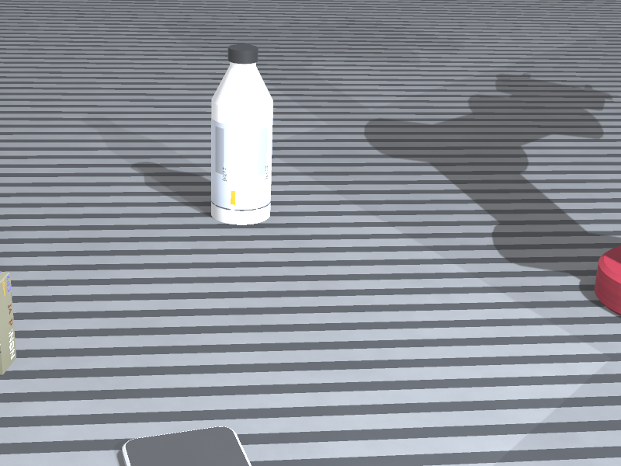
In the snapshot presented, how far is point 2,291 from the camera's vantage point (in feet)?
2.539

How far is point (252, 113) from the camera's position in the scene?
41.18 inches

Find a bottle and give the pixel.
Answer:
(241, 141)

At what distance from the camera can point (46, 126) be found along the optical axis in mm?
1380

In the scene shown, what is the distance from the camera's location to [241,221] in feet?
3.564

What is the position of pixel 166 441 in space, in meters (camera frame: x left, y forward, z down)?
(0.095, 0.701, 0.138)

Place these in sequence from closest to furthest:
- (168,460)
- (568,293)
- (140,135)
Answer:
(168,460) → (568,293) → (140,135)

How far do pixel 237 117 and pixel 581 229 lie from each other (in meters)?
0.378

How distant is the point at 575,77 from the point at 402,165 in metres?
0.597

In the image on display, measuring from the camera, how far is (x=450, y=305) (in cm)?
92.9

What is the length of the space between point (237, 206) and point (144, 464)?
1.448 feet

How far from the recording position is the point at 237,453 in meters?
0.692

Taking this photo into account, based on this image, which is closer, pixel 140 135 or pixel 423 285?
pixel 423 285

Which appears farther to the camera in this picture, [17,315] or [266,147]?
[266,147]

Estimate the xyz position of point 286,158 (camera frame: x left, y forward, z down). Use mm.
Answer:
(29, 1298, -92)

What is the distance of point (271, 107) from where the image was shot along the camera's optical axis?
1.063 meters

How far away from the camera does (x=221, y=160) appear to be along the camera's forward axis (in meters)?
1.068

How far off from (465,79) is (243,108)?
0.752m
